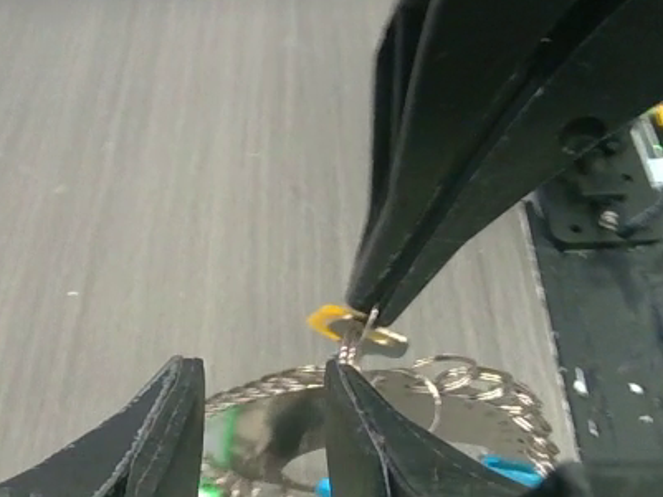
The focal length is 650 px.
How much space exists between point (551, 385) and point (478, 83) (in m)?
0.27

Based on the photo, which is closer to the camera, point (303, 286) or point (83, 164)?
point (303, 286)

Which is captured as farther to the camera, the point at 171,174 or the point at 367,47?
the point at 367,47

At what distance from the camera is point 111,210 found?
44.2 cm

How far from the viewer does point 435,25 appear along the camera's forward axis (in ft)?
0.40

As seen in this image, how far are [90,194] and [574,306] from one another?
0.33 metres

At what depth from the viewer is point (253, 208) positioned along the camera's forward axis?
1.441 ft

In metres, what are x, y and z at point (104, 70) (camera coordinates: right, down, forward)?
(-0.189, -0.149, 0.537)

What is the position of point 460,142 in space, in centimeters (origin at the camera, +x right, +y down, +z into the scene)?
(2.6, -2.2, 13.9)

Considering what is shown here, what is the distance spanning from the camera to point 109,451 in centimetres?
8.6

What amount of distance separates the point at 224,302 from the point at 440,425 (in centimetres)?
22.0

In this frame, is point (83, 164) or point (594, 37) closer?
point (594, 37)

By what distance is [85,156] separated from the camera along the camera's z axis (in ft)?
1.56

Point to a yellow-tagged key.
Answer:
[329,321]

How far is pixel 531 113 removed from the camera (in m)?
0.13

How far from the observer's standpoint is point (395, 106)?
16.5 centimetres

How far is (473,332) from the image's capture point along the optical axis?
1.238 ft

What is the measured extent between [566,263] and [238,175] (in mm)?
222
